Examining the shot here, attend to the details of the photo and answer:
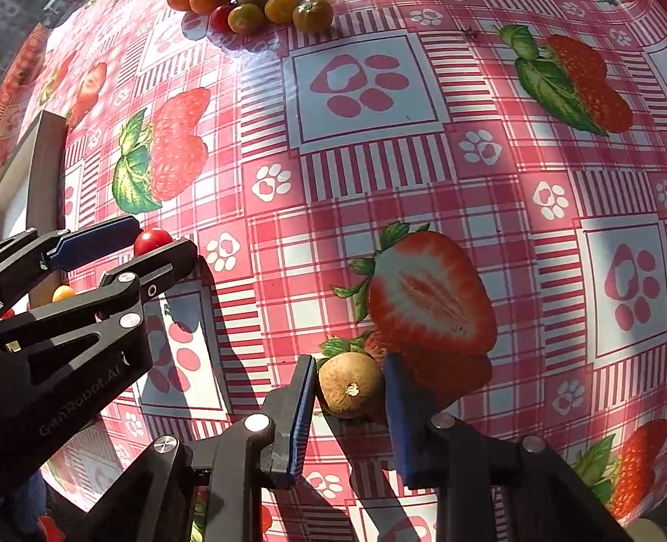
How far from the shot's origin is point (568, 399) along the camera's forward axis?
0.336 feet

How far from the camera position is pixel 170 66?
0.159 meters

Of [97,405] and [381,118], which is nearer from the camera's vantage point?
[97,405]

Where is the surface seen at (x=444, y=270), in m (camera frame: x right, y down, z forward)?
(0.045, 0.000, 0.119)

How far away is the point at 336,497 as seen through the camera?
0.400 feet

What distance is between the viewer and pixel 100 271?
0.522 feet

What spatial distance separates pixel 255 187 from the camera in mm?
136

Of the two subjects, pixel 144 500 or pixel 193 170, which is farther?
pixel 193 170

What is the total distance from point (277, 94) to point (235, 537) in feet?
0.566

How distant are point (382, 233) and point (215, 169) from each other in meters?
0.090

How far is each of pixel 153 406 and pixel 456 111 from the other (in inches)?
8.81

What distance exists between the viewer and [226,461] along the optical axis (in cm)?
5.9

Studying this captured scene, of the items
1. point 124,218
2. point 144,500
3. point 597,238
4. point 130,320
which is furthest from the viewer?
point 124,218

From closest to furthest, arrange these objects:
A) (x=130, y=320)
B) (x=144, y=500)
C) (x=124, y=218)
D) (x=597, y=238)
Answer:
(x=144, y=500), (x=130, y=320), (x=597, y=238), (x=124, y=218)

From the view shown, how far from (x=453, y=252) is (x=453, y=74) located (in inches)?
3.58

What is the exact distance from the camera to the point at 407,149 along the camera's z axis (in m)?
0.124

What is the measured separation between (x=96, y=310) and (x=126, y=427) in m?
0.132

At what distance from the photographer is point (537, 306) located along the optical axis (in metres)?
0.109

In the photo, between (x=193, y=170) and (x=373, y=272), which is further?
(x=193, y=170)

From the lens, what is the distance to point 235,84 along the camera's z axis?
144 mm

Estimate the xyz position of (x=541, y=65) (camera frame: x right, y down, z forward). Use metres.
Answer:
(0.111, -0.116, 0.111)

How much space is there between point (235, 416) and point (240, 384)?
19mm

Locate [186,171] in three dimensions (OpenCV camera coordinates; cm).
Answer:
(-8.0, -5.4, 14.7)
